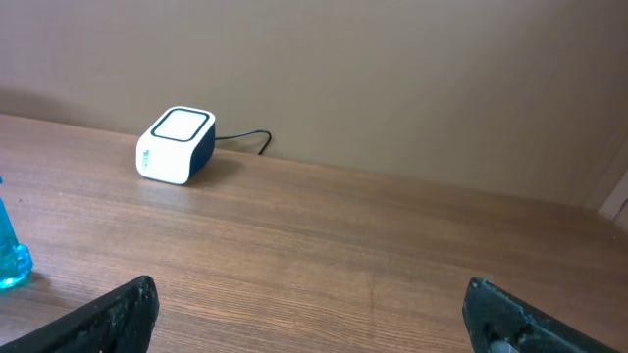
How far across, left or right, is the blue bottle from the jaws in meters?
Probably 0.266 m to the left.
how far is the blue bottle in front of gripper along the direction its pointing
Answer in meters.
0.152 m from the fingertips.
